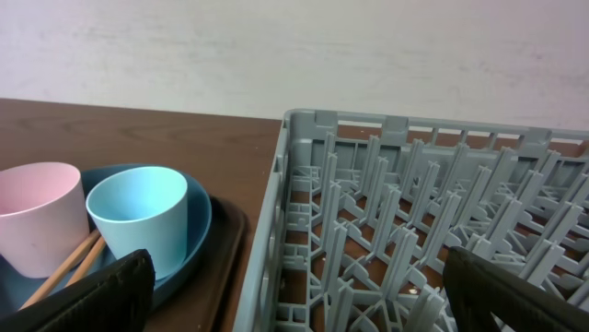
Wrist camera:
In my own camera frame, to point at the brown tray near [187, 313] I have to go down.
Only counting the approach direction, the pink cup near [43, 217] is forward of the fingertip plane by 11.7 centimeters.
Counting only the direction the gripper points, the brown tray is ahead of the jaw tips by 10.1 centimeters.
The light blue cup near [135, 202] lies at roughly 27.8 centimeters from the camera.
The left/right displacement of the brown tray relative to the tool tip is 8.7 centimeters left.
